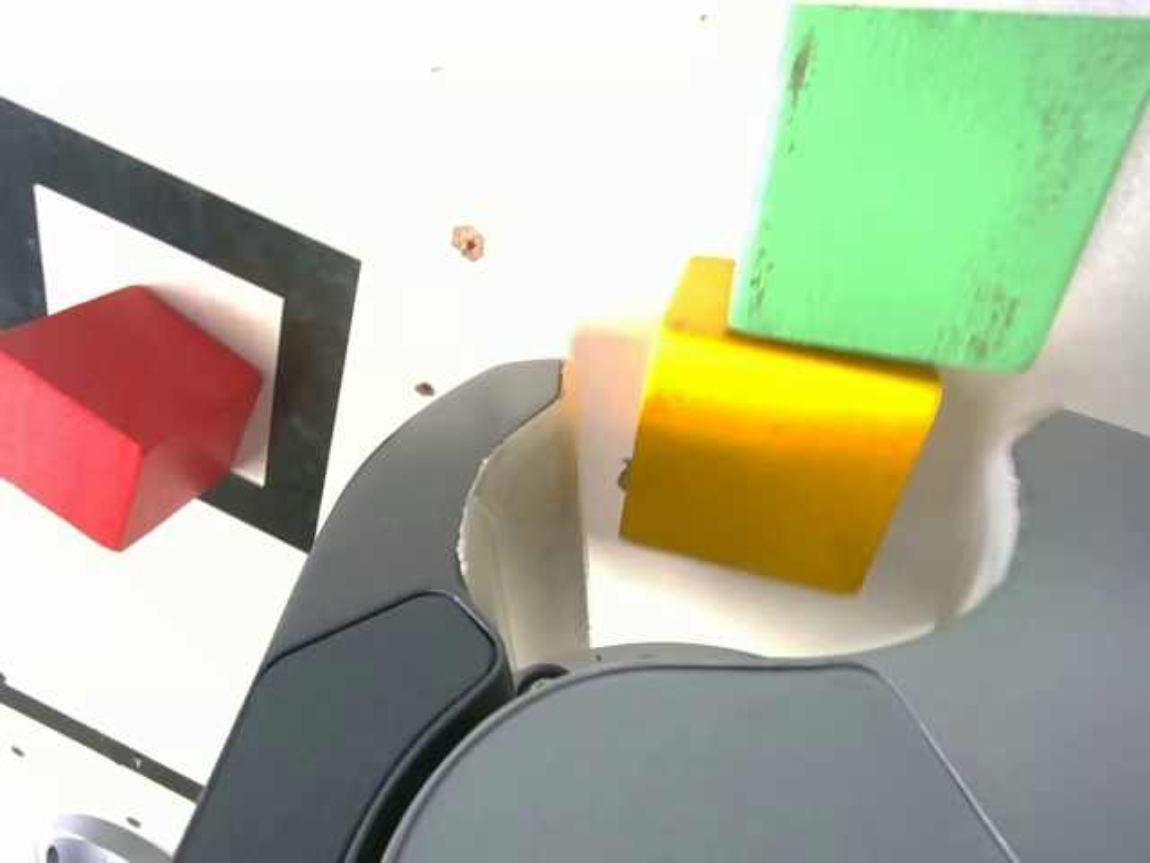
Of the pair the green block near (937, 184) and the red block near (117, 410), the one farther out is the red block.
